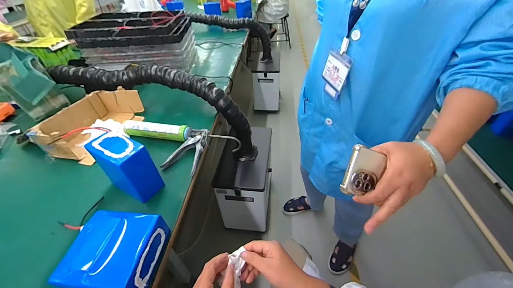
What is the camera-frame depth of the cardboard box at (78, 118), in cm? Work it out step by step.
Edges: (42, 149), (137, 91)
Actual size across the line of sight: about 39.8 cm
Apparent size = sqrt((137 - 42)^2 + (149 - 91)^2) = 111 px
Focal length: about 220 px
Depth = focal length * actual size / apparent size = 220 * 39.8 / 111 = 78.9 cm
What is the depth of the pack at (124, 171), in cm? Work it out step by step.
Edges: (103, 133), (153, 195)
Actual size across the line of sight: about 20.7 cm
Apparent size = sqrt((153 - 103)^2 + (195 - 133)^2) = 80 px
Depth = focal length * actual size / apparent size = 220 * 20.7 / 80 = 56.9 cm
